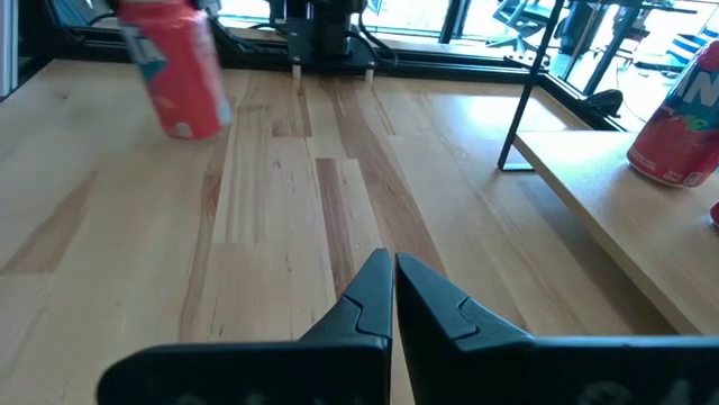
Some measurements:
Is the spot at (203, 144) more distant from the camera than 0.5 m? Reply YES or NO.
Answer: NO.
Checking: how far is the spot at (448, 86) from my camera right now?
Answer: 0.575 m from the camera.
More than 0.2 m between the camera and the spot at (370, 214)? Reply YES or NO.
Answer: YES.
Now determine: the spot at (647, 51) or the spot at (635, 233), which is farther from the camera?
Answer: The spot at (647, 51), by depth.
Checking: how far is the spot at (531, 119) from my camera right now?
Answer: 0.523 m or so.
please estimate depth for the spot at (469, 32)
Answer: The depth is 3.450 m.
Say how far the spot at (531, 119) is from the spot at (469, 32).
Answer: Best guess: 3.375 m.
